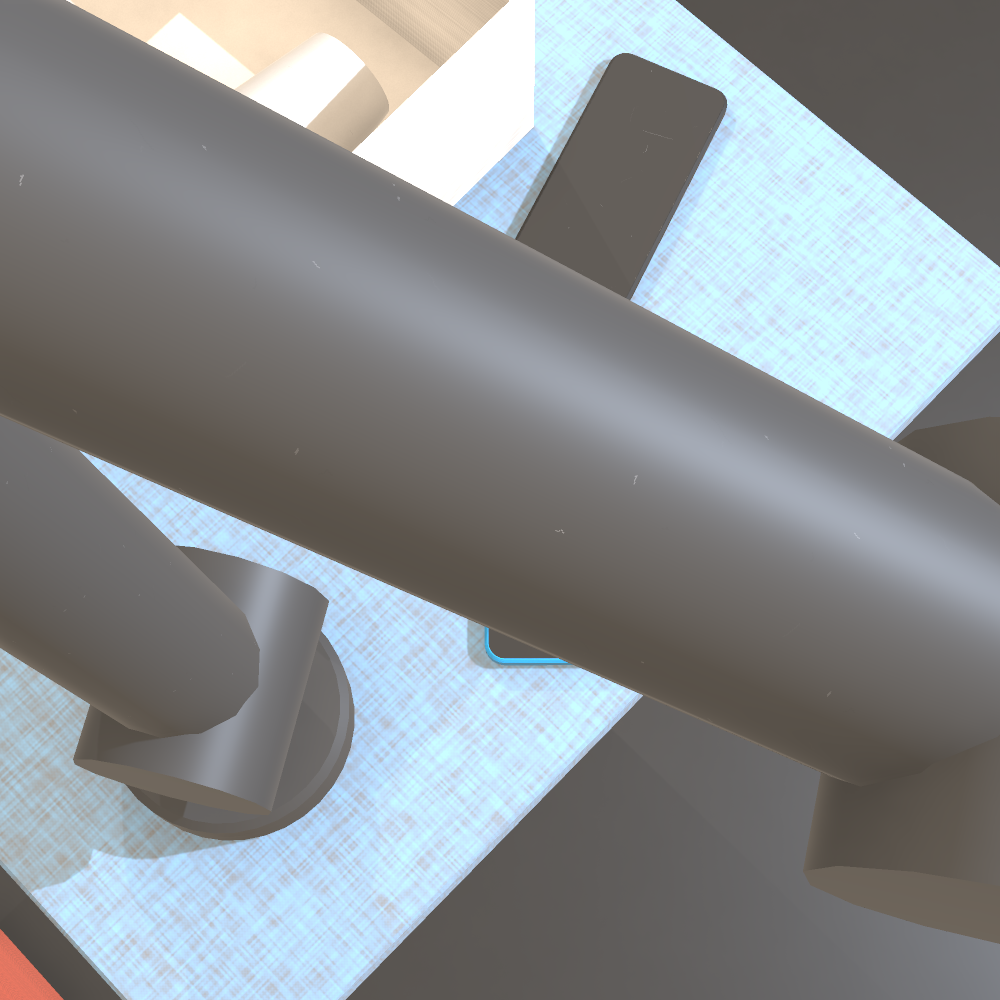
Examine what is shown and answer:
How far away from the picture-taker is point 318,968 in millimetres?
826

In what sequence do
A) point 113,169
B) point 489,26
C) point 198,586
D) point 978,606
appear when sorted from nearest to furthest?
1. point 113,169
2. point 978,606
3. point 198,586
4. point 489,26

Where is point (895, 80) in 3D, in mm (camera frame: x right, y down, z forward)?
(458, -486, 2042)

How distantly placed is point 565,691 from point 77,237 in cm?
61.9

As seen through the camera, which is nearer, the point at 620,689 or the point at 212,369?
the point at 212,369

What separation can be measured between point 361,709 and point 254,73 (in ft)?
1.18

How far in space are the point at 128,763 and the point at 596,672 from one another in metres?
0.42

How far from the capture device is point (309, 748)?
0.82 meters

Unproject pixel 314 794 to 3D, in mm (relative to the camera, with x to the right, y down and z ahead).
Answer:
(-87, 138, 823)

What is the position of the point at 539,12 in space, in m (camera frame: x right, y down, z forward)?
(0.022, -0.272, 0.983)

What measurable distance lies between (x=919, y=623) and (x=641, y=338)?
0.07 metres

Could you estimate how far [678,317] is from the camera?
3.035 ft

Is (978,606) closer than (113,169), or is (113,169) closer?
(113,169)

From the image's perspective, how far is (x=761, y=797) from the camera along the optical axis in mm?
1791

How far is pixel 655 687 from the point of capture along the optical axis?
334mm

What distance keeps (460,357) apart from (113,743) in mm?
476

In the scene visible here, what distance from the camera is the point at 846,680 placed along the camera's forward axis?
32.8 cm

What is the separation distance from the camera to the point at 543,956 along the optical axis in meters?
1.75

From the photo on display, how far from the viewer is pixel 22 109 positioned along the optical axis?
0.869 ft

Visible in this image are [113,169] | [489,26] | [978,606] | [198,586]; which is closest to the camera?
[113,169]

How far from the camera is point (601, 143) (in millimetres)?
948

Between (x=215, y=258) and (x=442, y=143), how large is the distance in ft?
2.03
